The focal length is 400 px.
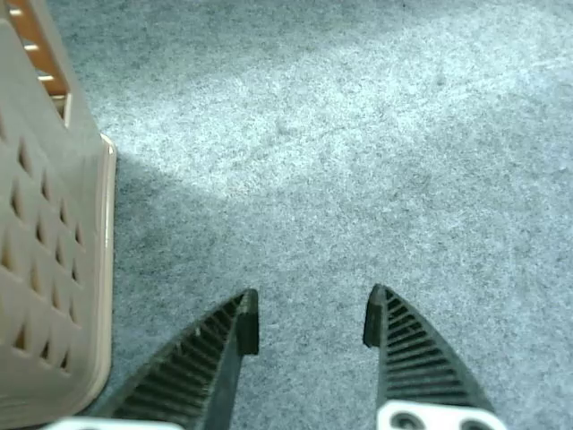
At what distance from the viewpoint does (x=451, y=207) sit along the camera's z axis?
0.709 feet

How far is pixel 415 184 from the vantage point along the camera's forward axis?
220 mm

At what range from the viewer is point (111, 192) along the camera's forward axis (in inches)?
7.84

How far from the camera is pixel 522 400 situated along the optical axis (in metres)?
0.174

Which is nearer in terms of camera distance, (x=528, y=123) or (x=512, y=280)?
(x=512, y=280)

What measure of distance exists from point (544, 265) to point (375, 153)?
10.4cm

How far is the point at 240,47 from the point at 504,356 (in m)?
0.229

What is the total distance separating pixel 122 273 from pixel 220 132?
93mm

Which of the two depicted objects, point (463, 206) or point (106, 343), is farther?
point (463, 206)

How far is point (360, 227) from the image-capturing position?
204mm

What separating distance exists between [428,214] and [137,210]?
148 millimetres

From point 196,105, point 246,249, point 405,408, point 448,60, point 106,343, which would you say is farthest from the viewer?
point 448,60

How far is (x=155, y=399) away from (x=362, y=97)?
21.4cm

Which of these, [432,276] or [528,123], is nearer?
[432,276]

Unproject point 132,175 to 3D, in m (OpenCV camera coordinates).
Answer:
(-0.082, -0.021, 0.205)

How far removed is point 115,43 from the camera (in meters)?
0.253

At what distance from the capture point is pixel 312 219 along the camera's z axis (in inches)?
8.00

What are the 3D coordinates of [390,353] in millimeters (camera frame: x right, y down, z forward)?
(26, 36, 108)

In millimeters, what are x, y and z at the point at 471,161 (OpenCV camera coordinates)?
(103, -32, 235)

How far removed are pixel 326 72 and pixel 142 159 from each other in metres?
0.127

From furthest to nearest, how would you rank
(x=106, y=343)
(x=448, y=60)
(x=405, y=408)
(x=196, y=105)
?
(x=448, y=60)
(x=196, y=105)
(x=106, y=343)
(x=405, y=408)

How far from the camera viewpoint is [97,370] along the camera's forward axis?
16.2cm

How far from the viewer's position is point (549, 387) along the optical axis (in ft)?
0.582
